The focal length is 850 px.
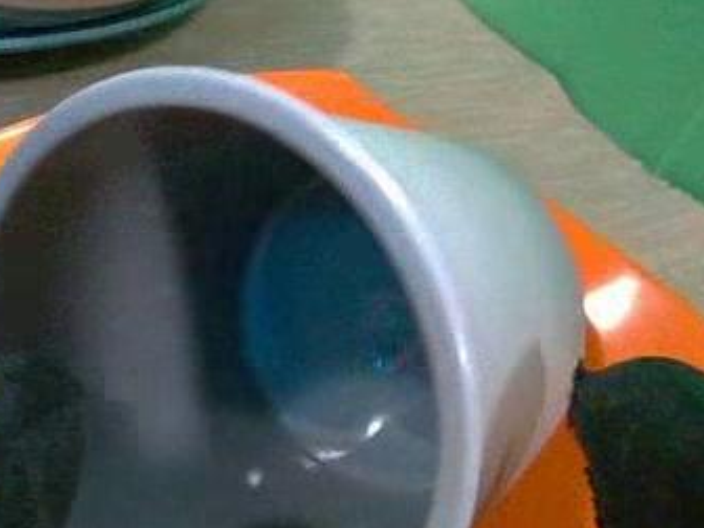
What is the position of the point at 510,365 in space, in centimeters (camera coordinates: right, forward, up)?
(2.0, 10.9, -1.3)

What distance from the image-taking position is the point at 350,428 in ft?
0.54

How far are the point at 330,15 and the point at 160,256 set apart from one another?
227mm

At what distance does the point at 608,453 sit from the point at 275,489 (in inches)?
3.03

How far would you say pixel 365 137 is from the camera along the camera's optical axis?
10.2cm

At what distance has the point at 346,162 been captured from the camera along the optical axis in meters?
0.10

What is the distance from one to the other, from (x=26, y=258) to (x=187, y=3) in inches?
6.31

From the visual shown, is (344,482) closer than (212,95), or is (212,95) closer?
(212,95)

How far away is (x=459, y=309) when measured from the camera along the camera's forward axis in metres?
0.10

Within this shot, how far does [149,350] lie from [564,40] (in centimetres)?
24.6

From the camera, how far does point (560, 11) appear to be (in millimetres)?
339

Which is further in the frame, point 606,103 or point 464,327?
point 606,103

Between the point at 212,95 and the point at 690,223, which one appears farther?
the point at 690,223

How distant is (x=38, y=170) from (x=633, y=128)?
0.26m

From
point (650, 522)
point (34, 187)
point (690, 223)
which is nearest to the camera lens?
point (650, 522)

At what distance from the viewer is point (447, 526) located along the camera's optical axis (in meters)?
0.09

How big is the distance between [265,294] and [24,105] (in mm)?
137

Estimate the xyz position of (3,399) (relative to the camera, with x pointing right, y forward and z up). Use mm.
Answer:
(-35, 81, -13)

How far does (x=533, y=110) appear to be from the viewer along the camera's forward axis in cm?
33.5

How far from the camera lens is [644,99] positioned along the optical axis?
1.045 feet

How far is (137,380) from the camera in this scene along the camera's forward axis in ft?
0.48

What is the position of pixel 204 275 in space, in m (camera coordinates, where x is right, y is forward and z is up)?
(-0.027, 0.155, -0.002)

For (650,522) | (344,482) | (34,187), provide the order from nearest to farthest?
(650,522) → (34,187) → (344,482)
